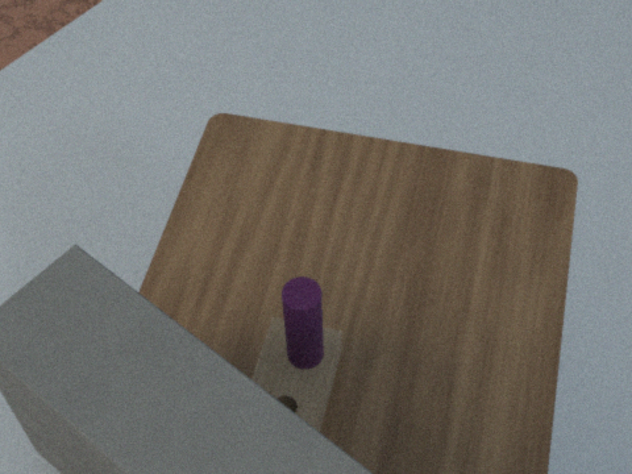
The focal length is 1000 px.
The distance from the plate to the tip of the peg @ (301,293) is 5.6 centimeters.
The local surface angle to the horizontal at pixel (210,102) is 0 deg.
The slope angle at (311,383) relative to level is 0 deg.
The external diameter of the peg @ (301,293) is 1.9 centimeters.
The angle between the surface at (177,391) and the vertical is 90 deg.
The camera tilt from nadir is 36 deg.
